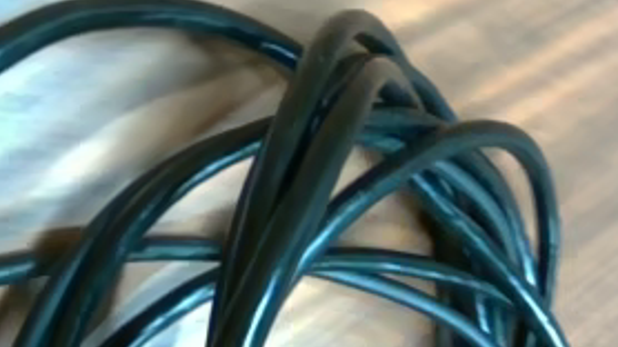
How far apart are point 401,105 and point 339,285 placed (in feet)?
0.128

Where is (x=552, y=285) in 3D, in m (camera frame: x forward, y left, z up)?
(0.173, -0.055, -0.026)

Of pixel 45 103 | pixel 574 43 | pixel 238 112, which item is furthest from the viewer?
pixel 574 43

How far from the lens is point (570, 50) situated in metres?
0.176

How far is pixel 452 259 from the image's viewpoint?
0.512ft

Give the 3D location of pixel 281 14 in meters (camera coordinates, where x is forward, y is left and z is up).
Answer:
(0.128, 0.005, 0.028)

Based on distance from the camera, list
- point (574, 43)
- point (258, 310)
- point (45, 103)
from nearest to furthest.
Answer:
point (258, 310), point (45, 103), point (574, 43)

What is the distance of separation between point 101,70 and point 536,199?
9.9 cm

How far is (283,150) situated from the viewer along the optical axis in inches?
3.79

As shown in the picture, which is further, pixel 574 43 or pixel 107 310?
pixel 574 43

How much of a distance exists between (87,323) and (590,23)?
5.30 inches

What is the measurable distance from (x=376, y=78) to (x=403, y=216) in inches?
2.11

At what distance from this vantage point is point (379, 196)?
112 millimetres

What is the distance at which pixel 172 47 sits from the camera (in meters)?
0.117

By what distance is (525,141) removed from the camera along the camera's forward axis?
14.5cm

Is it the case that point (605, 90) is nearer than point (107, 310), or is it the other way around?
point (107, 310)

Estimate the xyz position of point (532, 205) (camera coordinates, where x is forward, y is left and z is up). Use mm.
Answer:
(177, -52, -8)

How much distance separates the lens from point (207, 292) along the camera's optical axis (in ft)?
0.404

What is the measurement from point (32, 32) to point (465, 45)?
0.296 feet

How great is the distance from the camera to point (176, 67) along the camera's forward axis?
4.64 inches

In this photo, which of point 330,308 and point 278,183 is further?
point 330,308

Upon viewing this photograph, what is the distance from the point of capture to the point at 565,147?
0.594 ft
